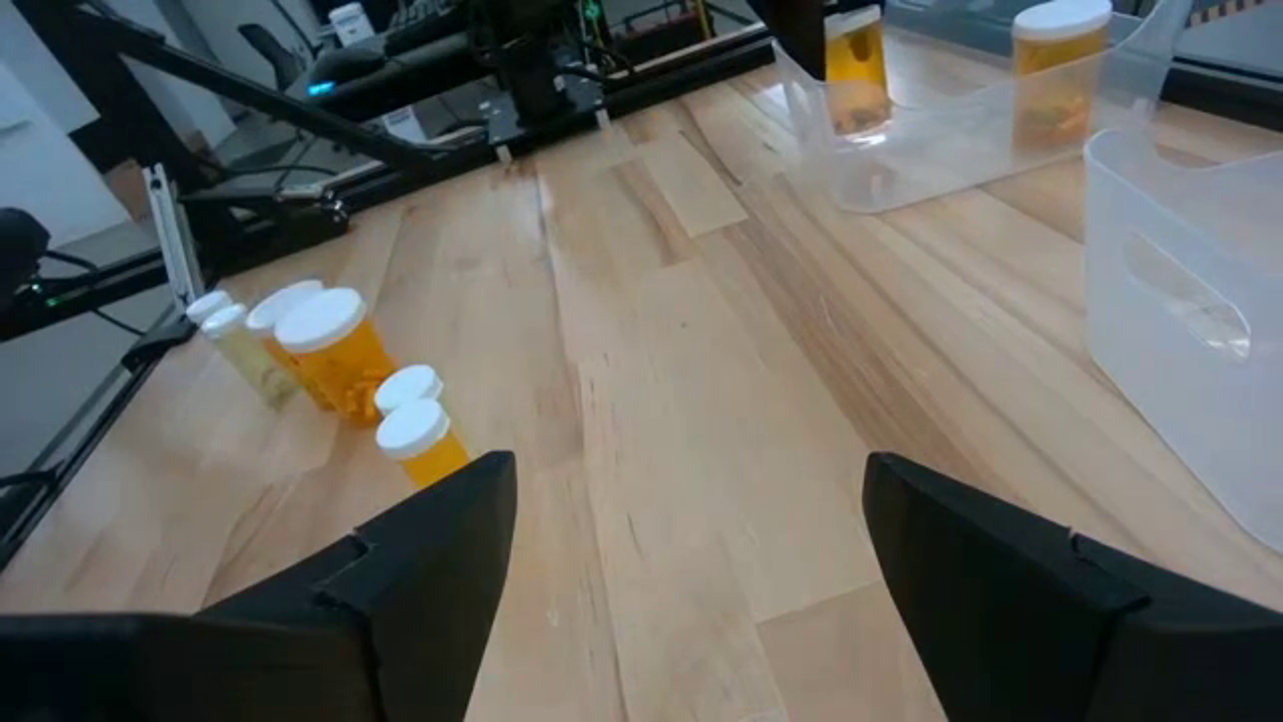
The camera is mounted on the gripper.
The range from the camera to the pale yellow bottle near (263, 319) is 351 mm.
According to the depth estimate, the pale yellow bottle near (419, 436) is 239 mm from the camera.
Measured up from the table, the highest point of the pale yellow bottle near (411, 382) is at 64 mm.
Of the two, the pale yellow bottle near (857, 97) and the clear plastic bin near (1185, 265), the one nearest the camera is the clear plastic bin.
